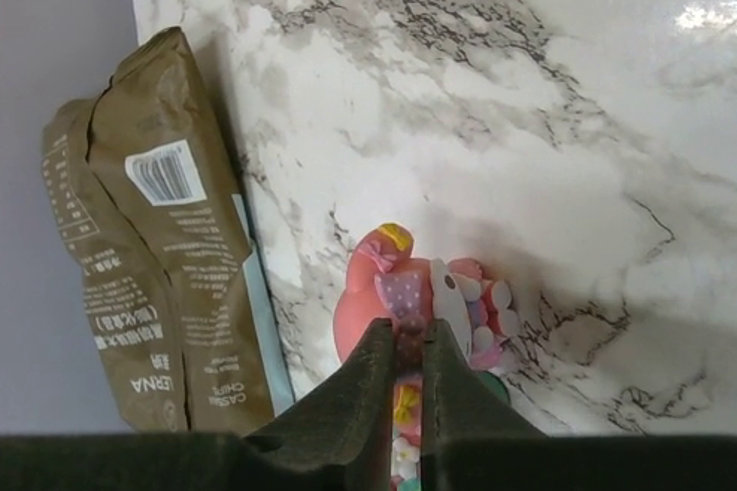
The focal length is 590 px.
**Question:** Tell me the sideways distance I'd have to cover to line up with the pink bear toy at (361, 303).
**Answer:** 14 mm to the left

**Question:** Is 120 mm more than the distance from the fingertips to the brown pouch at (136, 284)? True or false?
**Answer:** false

